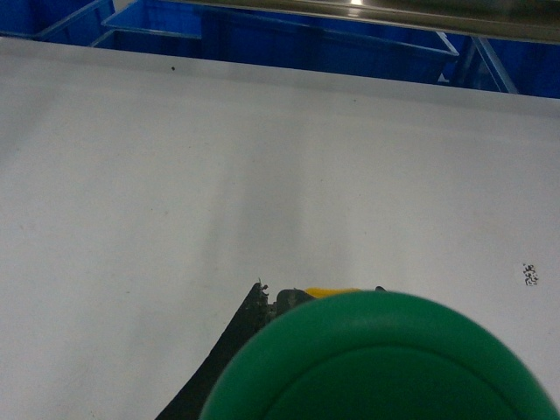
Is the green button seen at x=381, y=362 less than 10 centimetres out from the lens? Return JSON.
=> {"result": true}
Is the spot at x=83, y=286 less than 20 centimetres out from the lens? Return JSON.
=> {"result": false}
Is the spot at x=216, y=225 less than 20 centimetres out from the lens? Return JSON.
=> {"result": false}
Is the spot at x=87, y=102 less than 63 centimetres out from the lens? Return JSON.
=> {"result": true}
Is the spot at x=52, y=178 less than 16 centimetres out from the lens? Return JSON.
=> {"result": false}
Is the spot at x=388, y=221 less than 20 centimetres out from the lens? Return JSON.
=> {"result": false}
